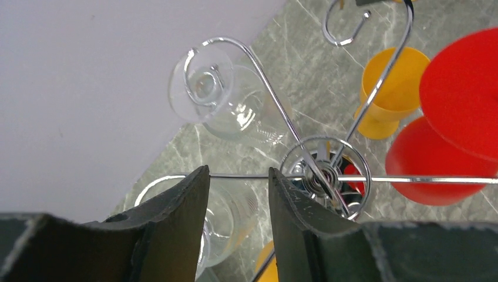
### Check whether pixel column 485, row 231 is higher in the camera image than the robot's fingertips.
No.

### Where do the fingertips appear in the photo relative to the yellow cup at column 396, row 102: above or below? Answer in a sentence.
The fingertips appear below the yellow cup at column 396, row 102 in the photo.

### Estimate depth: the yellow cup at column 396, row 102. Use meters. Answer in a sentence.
Measured from the camera, the yellow cup at column 396, row 102 is 0.351 metres away.

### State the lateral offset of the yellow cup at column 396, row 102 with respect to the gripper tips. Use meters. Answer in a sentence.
The left/right displacement of the yellow cup at column 396, row 102 relative to the tool tip is 0.211 metres to the right.

